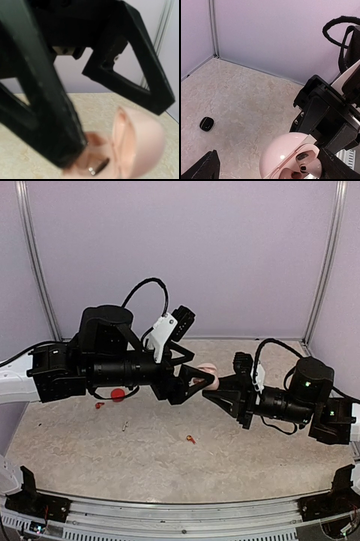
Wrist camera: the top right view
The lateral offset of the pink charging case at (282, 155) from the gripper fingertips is 1.0 centimetres right.
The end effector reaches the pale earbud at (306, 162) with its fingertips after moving 3.2 centimetres right, 0.9 centimetres down and 0.1 centimetres forward.
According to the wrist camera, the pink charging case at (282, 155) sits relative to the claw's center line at 0.9 centimetres up.
